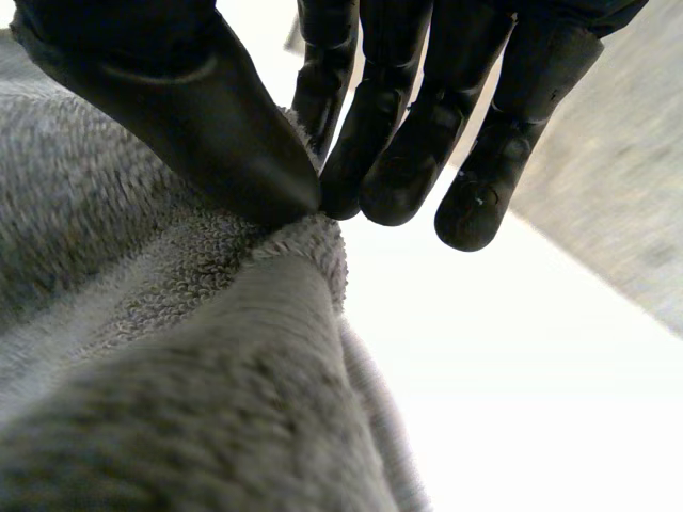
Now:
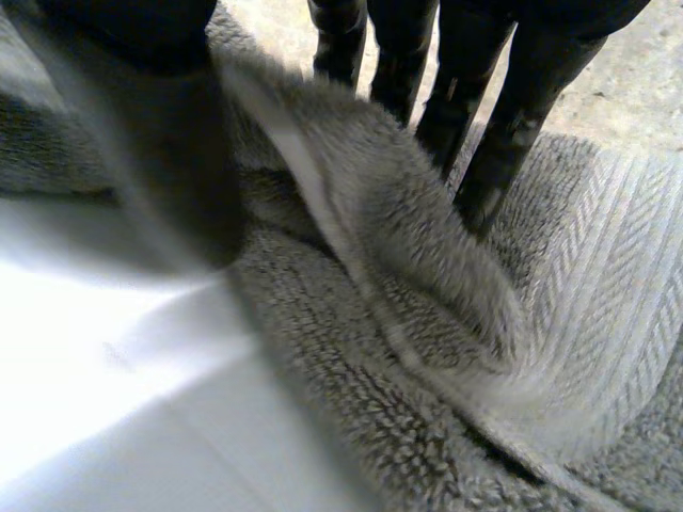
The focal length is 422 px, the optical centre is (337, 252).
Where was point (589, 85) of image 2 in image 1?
[656, 142]
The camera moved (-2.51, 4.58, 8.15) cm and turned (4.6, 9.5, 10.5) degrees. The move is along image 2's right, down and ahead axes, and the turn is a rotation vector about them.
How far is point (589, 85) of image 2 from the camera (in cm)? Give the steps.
Match in image 1: (656, 142)
Lens distortion: small
With the camera's turn undone = (656, 142) rotated by (-4.6, -9.5, -10.5) degrees = (534, 143)
Shift in y = 143 - 85 = 58 px
Pixels from centre = 143 - 252 = -109 px
Depth = (focal length × move down - pixels from centre × move ahead) / shift = (422 × 4.58 - (-109) × 8.15) / 58 = (1932.76 - (-888.35)) / 58 = 2821.11 / 58 = 48.6 cm
